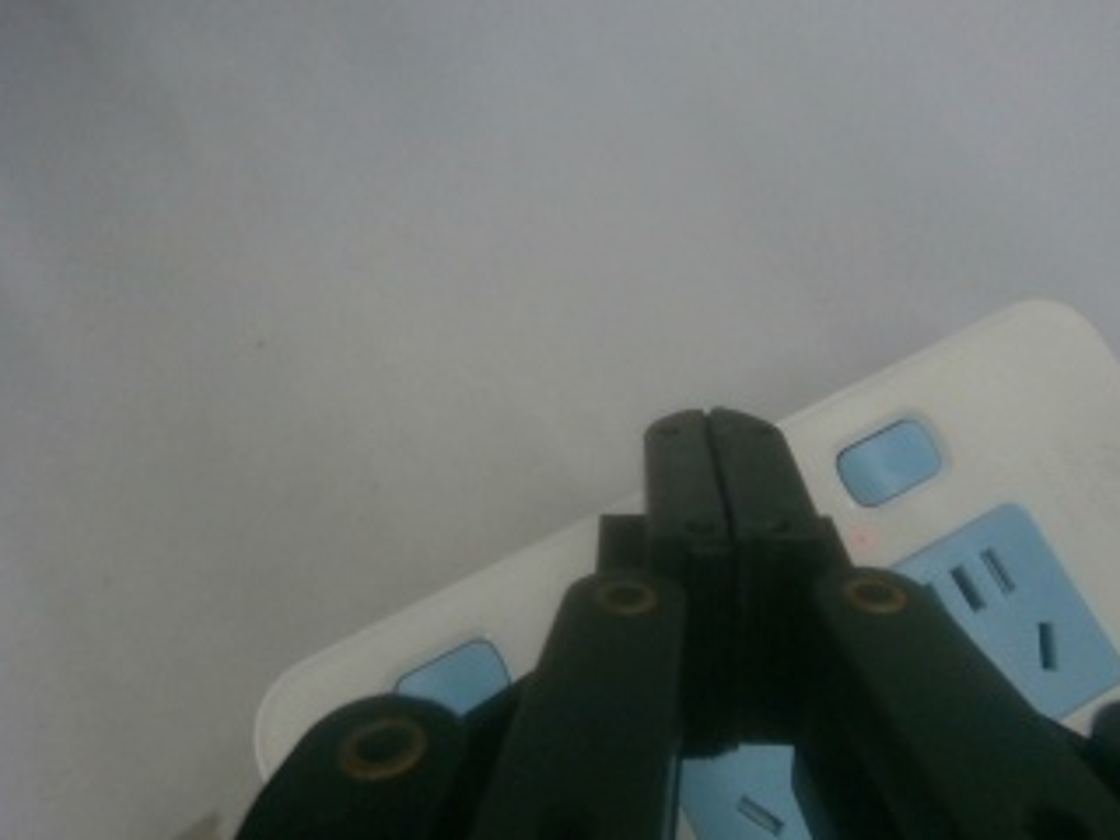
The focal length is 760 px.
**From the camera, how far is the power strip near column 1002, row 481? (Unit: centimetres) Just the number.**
13.5

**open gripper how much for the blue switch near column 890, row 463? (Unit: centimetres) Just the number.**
1.1

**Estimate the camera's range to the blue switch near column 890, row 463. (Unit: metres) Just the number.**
0.135

